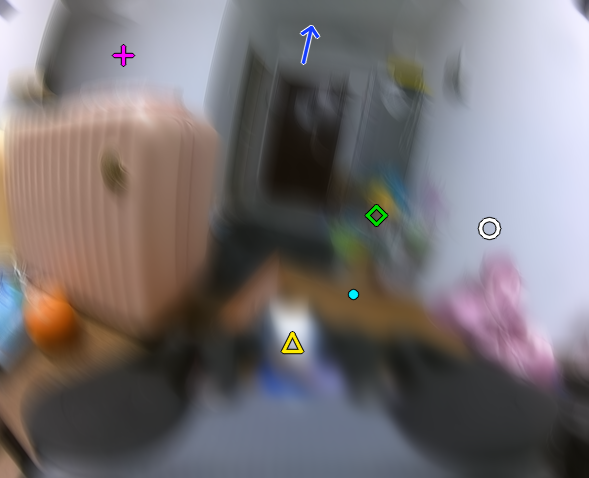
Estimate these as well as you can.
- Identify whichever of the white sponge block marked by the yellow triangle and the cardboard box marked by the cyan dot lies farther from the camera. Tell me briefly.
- The cardboard box sits farther back.
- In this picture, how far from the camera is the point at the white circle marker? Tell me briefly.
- Somewhere near 3.5 ft.
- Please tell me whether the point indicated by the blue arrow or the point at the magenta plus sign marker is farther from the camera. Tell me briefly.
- Looks like the point indicated by the blue arrow.
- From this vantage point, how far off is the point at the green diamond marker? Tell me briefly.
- 8.0 ft, roughly.
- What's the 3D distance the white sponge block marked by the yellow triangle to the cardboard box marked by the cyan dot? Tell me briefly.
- The distance is about 0.7 ft.
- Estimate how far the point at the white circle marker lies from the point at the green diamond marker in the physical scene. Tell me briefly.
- Approximately 4.6 ft.
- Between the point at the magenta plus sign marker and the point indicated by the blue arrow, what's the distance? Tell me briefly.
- I'd say 8.3 ft.
